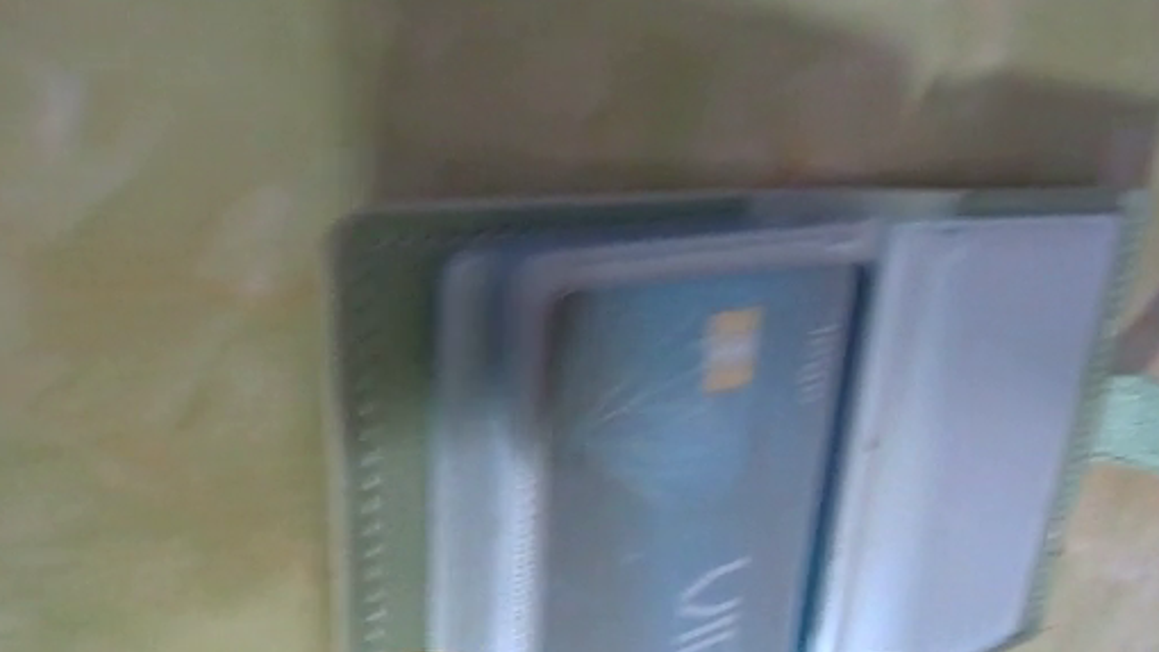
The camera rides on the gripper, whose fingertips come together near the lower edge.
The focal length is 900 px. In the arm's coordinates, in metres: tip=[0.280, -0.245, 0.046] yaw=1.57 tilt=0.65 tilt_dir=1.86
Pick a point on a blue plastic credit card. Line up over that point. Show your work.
Blue plastic credit card: at (689, 528)
Where the gripper would land: (557, 559)
Offset right in the image ≈ 0.020 m
Offset up in the image ≈ -0.002 m
Image right, in the arm's axes = (cos(yaw), sin(yaw)) = (cos(1.57), sin(1.57)) = (0.001, 1.000)
Image up, in the arm's axes = (-sin(yaw), cos(yaw)) = (-1.000, 0.001)
Move = offset right * image right + offset up * image up = 0.020 * (0.001, 1.000) + (-0.002) * (-1.000, 0.001) = (0.002, 0.020) m
Target = tip + move = (0.280, -0.245) + (0.002, 0.020) = (0.282, -0.225) m
Distance to move = sqrt(0.002^2 + 0.020^2) = 0.02010 m
Lined up already (within 0.02 m)? 0.02010 >= 0.02, so no
